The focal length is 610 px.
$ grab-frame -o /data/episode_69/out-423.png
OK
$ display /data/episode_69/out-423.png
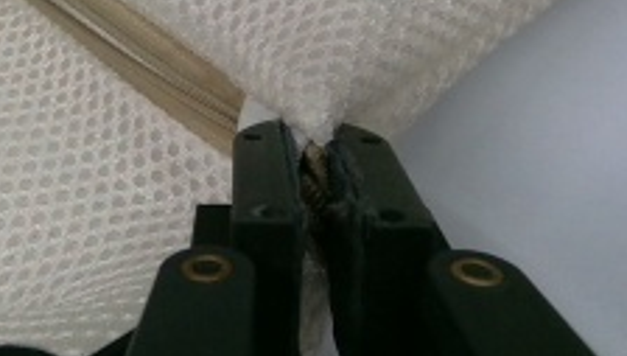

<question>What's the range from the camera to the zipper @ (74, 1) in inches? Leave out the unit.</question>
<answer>5.5</answer>
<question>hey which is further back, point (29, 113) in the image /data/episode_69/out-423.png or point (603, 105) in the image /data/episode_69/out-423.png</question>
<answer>point (603, 105) in the image /data/episode_69/out-423.png</answer>
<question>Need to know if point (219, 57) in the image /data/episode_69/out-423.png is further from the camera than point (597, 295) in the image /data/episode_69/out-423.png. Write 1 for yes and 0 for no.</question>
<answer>0</answer>
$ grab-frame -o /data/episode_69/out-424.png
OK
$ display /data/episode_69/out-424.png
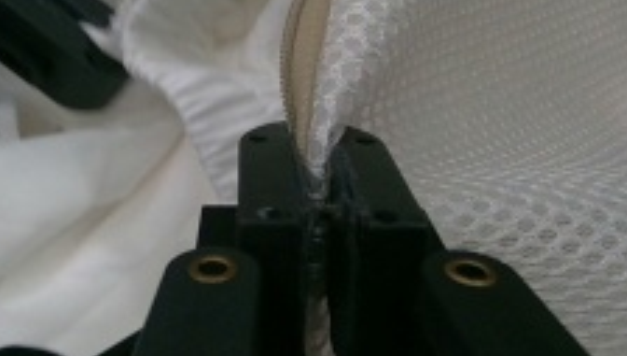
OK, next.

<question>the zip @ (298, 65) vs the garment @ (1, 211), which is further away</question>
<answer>garment</answer>
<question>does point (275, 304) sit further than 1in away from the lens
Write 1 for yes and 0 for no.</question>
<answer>1</answer>
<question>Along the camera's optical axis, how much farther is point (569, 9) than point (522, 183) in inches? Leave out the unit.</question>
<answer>1.3</answer>
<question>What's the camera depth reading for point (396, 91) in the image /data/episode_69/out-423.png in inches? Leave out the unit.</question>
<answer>4.6</answer>
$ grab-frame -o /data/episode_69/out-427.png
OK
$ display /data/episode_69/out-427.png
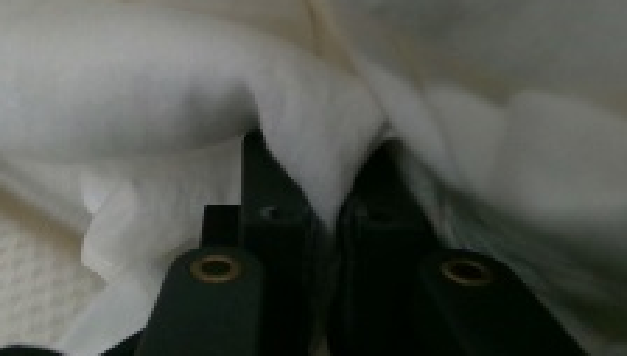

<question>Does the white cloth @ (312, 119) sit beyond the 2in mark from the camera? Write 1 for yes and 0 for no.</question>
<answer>1</answer>
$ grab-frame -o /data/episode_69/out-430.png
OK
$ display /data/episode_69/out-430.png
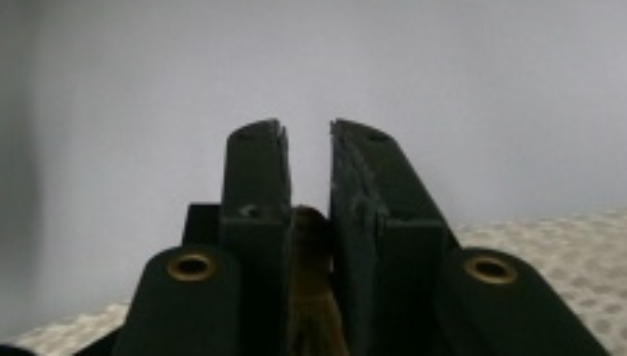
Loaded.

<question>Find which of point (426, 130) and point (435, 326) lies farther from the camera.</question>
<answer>point (426, 130)</answer>
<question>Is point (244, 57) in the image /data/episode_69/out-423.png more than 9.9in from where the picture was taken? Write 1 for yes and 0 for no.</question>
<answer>0</answer>
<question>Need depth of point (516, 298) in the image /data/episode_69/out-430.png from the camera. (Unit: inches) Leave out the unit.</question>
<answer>2.6</answer>
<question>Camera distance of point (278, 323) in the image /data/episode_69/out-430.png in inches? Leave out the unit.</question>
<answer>3.1</answer>
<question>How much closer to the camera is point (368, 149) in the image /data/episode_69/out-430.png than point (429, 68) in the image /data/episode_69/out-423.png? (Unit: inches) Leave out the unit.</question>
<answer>1.3</answer>
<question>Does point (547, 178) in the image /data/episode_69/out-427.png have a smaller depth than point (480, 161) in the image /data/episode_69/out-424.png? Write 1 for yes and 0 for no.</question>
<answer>1</answer>
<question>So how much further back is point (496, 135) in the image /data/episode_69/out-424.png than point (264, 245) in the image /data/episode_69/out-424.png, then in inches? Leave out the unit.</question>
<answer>4.2</answer>
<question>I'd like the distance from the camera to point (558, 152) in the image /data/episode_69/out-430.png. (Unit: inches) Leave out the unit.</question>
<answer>5.9</answer>
